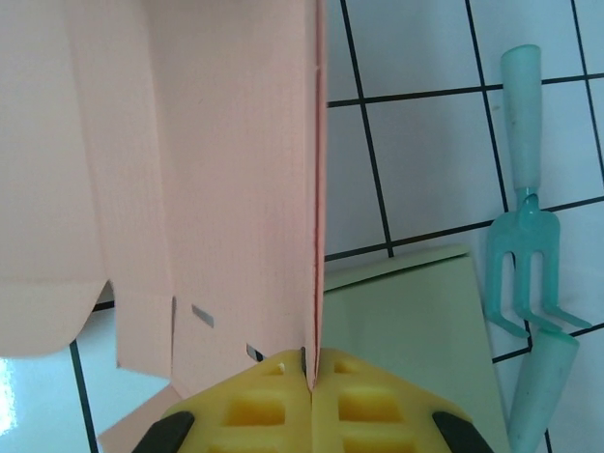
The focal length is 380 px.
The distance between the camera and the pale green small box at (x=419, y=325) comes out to 10.3 inches.
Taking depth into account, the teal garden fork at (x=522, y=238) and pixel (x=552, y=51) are 6.1 inches apart.
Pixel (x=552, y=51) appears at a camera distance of 11.9 inches.
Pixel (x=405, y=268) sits 10.4 inches from the camera.
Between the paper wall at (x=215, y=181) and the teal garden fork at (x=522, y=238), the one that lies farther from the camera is the teal garden fork.
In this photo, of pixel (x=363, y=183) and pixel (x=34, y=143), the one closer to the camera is pixel (x=34, y=143).
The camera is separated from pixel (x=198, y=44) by 4.5 inches.
